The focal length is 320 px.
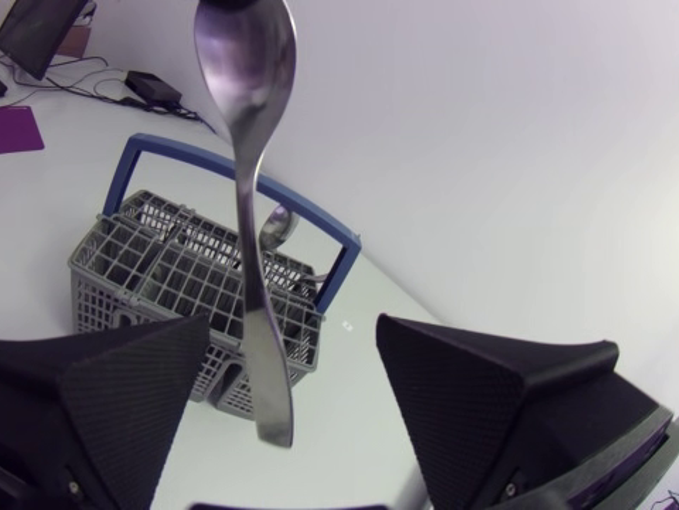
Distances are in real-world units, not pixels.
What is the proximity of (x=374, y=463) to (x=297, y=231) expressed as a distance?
49.1 cm

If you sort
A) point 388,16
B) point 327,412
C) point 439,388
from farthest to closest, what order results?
point 388,16, point 327,412, point 439,388

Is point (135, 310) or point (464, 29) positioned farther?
point (464, 29)

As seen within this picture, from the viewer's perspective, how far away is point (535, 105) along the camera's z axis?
1.799ft

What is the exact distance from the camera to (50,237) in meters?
0.29

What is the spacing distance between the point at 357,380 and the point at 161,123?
0.82 m

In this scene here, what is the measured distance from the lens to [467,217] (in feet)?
2.22

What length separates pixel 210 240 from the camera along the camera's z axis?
306mm

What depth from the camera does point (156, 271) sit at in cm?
22.8

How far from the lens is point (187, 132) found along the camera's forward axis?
79.2 cm

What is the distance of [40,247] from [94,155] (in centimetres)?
29.4

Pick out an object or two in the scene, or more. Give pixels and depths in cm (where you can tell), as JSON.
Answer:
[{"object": "basket", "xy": [176, 269], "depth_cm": 24.1}, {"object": "spoon", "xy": [249, 241]}, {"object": "blue carrying handle", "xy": [197, 156], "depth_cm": 21.1}]

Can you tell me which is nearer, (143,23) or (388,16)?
(388,16)

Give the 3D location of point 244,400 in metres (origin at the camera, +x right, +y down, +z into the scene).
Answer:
(-0.086, 0.138, 0.272)

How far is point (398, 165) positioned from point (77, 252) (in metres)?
0.66

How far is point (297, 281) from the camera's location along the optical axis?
0.32m

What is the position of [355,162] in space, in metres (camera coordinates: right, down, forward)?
(0.042, -0.222, 0.755)

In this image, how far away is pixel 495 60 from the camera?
1.824ft
